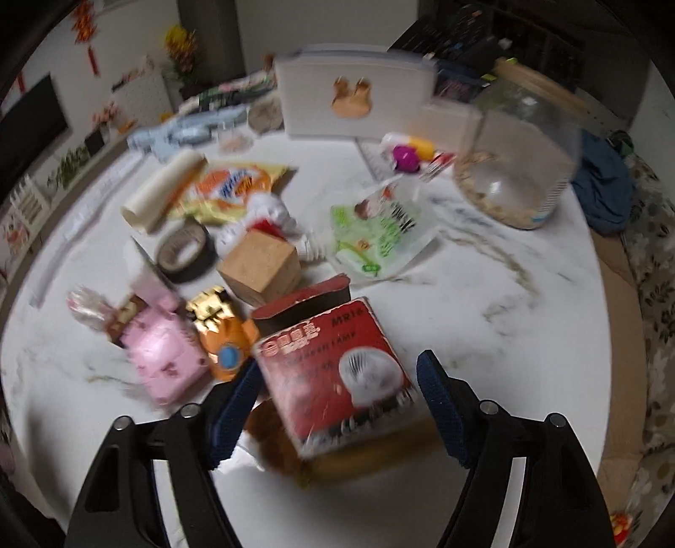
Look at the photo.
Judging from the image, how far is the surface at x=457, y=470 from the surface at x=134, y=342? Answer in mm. ~205 millimetres
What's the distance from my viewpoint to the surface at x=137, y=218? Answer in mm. ~178 millimetres
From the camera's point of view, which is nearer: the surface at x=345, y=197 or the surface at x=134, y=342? the surface at x=134, y=342
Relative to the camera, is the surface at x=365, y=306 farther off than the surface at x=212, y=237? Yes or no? no
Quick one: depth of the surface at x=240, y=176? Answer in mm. ~209 millimetres
